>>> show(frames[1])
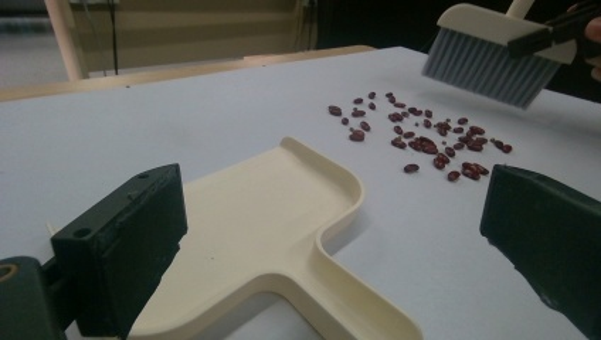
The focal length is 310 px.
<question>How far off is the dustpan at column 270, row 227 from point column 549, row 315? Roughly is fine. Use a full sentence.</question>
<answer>Taking depth into account, point column 549, row 315 and the dustpan at column 270, row 227 are 16 centimetres apart.</answer>
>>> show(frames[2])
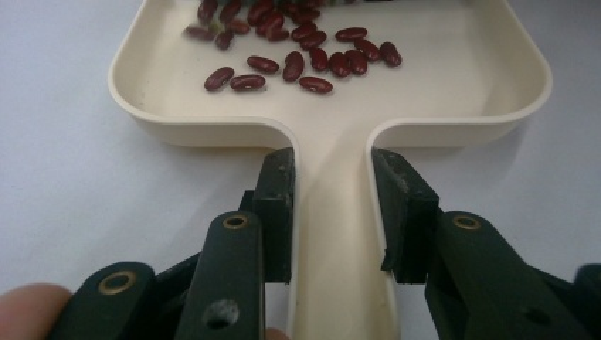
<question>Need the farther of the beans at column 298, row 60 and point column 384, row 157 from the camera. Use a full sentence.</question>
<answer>Between point column 384, row 157 and the beans at column 298, row 60, the one that lies farther from the camera is the beans at column 298, row 60.</answer>
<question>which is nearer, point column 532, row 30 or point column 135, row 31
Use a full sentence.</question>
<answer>Between point column 532, row 30 and point column 135, row 31, the one more in the foreground is point column 135, row 31.</answer>
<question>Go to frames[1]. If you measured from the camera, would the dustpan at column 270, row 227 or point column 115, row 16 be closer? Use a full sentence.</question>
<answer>Checking the dustpan at column 270, row 227 against point column 115, row 16, the one with less depth is the dustpan at column 270, row 227.</answer>
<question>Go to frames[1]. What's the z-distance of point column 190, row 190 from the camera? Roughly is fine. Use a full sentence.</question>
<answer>The z-distance from the camera to point column 190, row 190 is 22 centimetres.</answer>
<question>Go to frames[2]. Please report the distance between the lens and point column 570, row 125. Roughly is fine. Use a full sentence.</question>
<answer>Relative to the camera, point column 570, row 125 sits at a depth of 14 centimetres.</answer>
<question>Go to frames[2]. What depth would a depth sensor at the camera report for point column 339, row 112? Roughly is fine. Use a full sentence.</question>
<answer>Point column 339, row 112 lies at roughly 13 centimetres from the camera.</answer>
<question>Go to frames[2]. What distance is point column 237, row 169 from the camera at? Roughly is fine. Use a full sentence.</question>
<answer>Seen from the camera, point column 237, row 169 lies at a depth of 13 centimetres.</answer>
